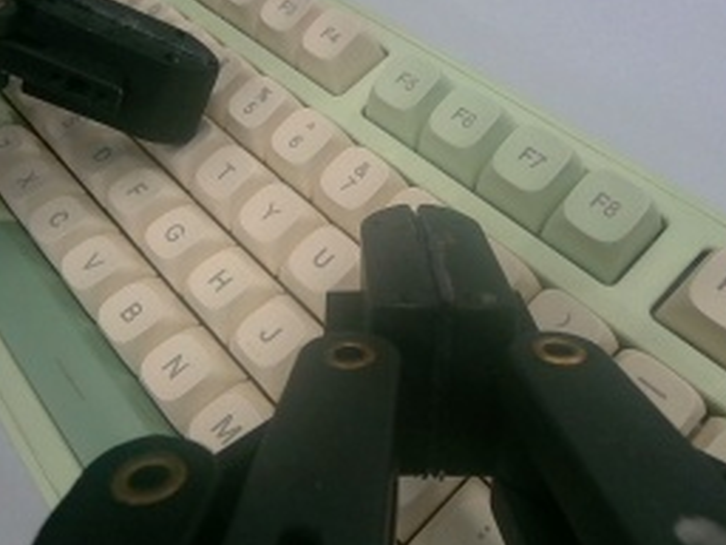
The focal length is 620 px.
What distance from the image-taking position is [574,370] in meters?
0.068

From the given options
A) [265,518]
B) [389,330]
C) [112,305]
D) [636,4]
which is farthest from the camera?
[636,4]

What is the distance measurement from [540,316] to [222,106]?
10.0 cm

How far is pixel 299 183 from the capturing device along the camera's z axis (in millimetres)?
148

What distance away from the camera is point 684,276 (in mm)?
122

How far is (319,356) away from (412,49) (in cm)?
11.7

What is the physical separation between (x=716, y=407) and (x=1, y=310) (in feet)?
0.508

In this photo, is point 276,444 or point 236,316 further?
point 236,316

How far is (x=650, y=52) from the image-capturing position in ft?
0.634

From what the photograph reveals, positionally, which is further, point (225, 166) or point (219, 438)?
point (225, 166)

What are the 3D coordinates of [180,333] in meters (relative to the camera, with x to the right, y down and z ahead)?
(-0.040, 0.013, 0.134)

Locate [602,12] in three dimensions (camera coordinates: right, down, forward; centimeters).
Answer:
(8.1, -8.8, 20.6)

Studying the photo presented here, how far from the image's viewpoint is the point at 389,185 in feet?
0.452

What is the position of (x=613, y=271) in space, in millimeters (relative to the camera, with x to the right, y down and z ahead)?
(51, 0, 124)

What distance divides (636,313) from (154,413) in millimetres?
100

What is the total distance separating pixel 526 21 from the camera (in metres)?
0.210

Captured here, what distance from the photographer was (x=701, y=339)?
11.3 cm

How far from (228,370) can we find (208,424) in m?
0.012

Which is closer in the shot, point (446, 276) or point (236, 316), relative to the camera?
point (446, 276)

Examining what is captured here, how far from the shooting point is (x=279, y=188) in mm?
147

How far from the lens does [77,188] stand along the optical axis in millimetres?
164

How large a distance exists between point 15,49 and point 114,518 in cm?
11.5

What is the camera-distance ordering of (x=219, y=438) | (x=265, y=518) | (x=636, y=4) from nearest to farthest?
(x=265, y=518)
(x=219, y=438)
(x=636, y=4)
